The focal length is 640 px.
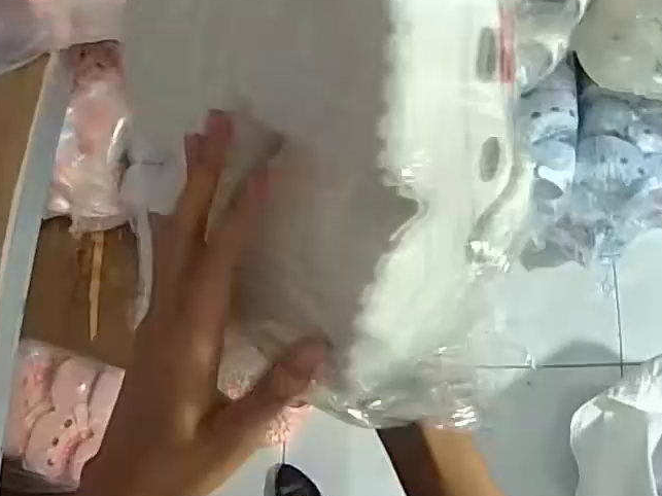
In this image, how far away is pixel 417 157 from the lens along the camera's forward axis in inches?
7.41

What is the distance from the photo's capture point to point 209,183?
0.232 meters

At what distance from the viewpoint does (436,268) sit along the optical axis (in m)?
0.219

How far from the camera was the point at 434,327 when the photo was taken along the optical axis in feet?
0.766

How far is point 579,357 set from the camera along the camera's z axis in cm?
145.9

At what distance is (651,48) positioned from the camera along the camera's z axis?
63.6 centimetres

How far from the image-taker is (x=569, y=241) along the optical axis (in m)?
1.352
